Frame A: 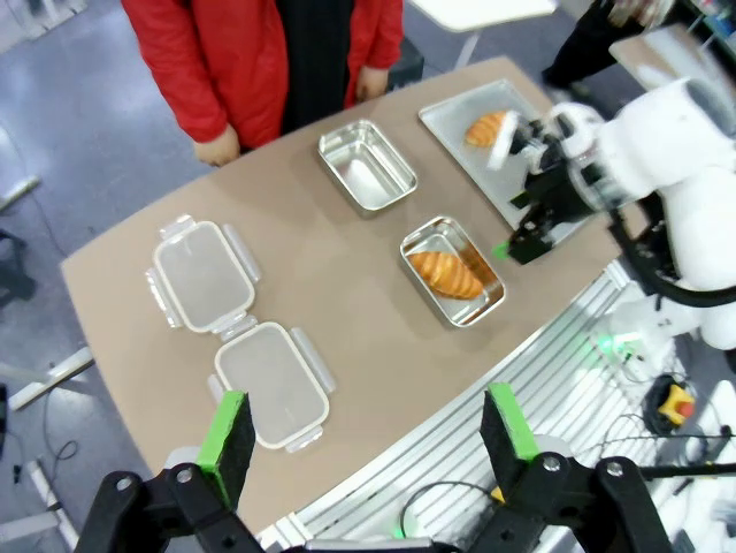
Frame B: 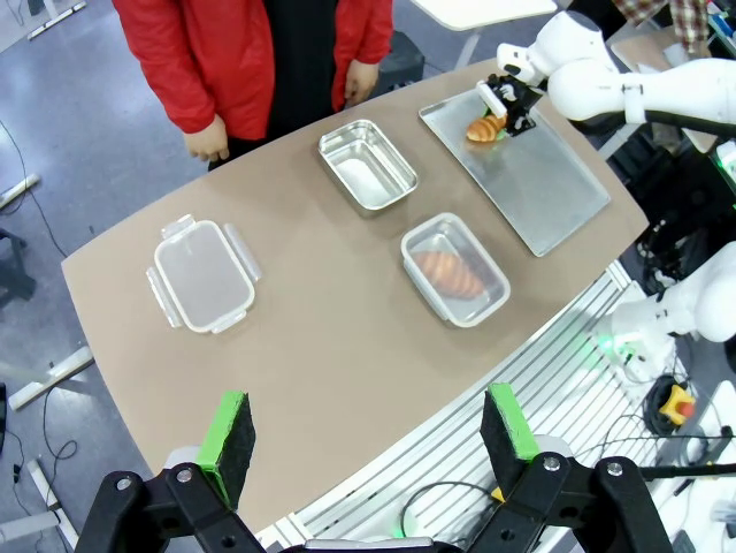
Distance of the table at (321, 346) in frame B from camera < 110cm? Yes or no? Yes.
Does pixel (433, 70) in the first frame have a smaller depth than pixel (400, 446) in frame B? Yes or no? No.
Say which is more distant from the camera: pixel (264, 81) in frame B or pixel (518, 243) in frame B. Pixel (518, 243) in frame B.
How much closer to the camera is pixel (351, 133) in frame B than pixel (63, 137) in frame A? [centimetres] 86.1cm.
